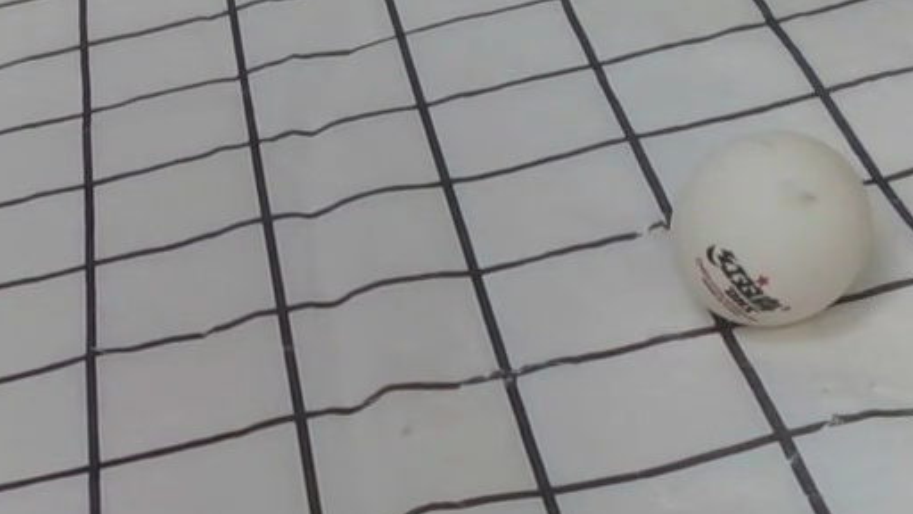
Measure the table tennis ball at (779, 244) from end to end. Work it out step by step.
Actual size ≈ 3.8 cm
Edges: (730, 145), (813, 313)
Size in pixels = √((813 − 730)² + (313 − 145)²) = 187 px
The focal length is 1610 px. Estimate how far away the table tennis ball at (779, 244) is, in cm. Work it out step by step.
Distance = focal length × actual size ÷ size in pixels = 1610 × 3.8 ÷ 187 = 32.7 cm
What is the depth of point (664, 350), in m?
0.343
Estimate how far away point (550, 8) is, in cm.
45.9
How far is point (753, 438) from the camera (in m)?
0.320
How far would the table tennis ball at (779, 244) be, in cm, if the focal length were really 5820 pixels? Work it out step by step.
Distance = focal length × actual size ÷ size in pixels = 5820 × 3.8 ÷ 187 = 118.3 cm
